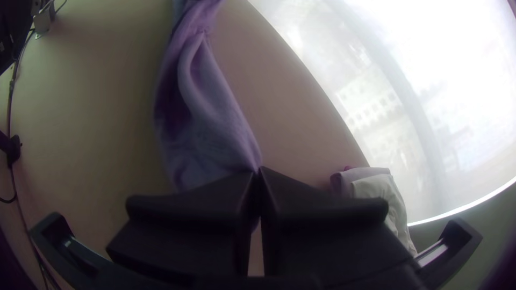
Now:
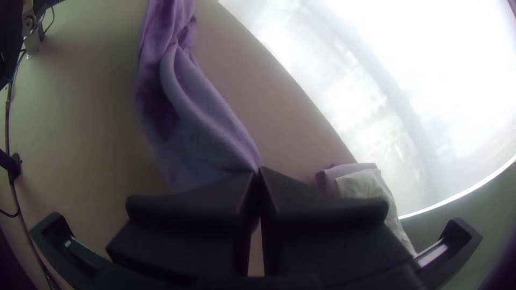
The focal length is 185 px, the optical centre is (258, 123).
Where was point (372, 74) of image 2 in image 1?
[388, 77]
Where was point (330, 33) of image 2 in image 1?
[349, 32]
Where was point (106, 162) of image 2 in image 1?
[110, 152]
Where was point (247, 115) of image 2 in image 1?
[264, 109]
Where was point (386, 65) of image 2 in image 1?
[403, 69]
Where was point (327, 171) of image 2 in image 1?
[342, 173]
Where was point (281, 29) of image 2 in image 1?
[298, 25]
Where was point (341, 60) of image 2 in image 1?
[357, 61]
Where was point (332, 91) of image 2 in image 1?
[346, 91]
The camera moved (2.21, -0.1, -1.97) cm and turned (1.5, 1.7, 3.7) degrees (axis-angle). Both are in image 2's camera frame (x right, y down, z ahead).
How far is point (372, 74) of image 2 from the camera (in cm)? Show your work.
Match in image 1: (388, 77)
Lens distortion: too large to triangulate
Depth ≈ 55.6 cm
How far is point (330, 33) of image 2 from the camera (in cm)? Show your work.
Match in image 1: (349, 32)
Lens distortion: too large to triangulate
Depth ≈ 59.8 cm
